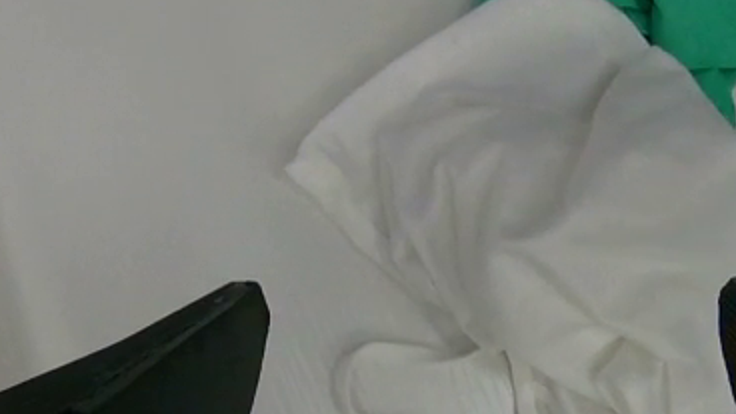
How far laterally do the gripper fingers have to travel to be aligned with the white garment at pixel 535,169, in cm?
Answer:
1.9 cm to the right.
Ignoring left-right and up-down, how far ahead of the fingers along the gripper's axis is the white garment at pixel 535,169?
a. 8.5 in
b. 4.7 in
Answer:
b
